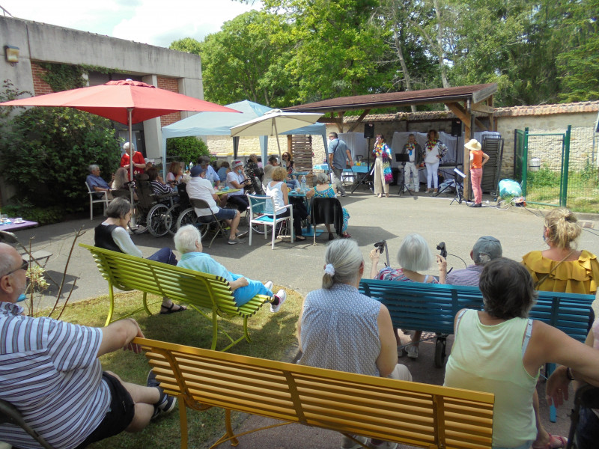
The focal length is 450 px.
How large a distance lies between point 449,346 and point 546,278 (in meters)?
1.03

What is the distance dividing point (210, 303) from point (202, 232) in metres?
4.94

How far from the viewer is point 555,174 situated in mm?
13711

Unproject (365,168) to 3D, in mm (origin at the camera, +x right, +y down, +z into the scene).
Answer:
(2310, -1945, 15531)

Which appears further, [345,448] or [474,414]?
[345,448]

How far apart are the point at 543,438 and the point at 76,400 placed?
2362mm

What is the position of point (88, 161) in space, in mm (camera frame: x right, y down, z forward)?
(-5104, -1532, 10789)

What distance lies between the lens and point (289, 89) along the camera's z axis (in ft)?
127

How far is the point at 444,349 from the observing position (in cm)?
353

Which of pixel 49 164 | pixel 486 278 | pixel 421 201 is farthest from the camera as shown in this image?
pixel 421 201

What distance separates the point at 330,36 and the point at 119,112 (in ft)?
70.7

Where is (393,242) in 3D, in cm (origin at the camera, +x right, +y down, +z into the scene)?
(161, 32, 765)

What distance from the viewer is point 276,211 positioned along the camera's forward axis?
7453mm

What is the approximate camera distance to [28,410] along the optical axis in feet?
6.28

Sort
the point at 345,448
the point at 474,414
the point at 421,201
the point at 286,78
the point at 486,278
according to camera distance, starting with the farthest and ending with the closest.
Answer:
the point at 286,78, the point at 421,201, the point at 345,448, the point at 486,278, the point at 474,414

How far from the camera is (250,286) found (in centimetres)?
380

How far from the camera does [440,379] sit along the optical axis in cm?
333

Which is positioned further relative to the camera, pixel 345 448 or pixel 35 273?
pixel 35 273

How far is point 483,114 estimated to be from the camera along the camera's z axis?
14266 mm

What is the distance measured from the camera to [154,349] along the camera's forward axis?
2299mm

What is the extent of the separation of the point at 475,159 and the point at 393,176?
5.37 meters

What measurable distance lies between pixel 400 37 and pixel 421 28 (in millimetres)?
2523

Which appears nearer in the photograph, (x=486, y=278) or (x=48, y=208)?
(x=486, y=278)
